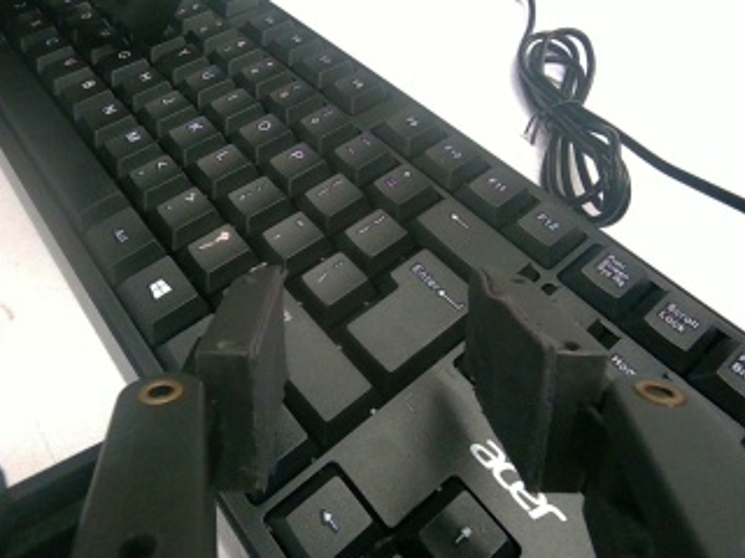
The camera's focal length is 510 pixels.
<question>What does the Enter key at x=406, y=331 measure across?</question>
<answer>2.0 cm</answer>
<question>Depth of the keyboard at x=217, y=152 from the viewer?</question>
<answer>16.4 cm</answer>
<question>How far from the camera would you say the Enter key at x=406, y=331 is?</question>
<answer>12.6 cm</answer>
